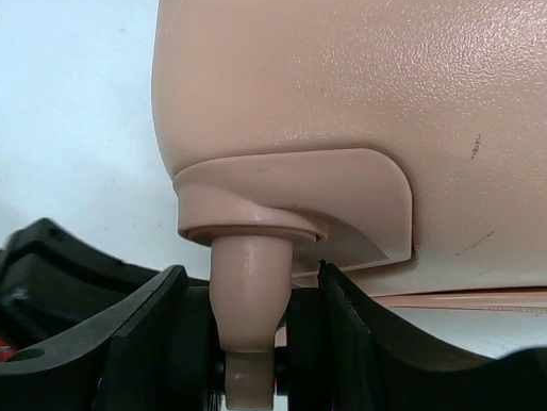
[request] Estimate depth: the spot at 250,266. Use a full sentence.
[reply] The camera's distance to the spot at 250,266 comes out to 0.117 m.
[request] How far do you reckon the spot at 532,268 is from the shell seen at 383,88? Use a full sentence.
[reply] The actual distance between the spot at 532,268 and the shell seen at 383,88 is close to 0.077 m.
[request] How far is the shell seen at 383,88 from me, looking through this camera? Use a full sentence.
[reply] Seen from the camera, the shell seen at 383,88 lies at a depth of 0.105 m.
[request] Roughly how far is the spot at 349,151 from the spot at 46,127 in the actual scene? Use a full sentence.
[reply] From the spot at 349,151 to the spot at 46,127 it is 0.411 m.
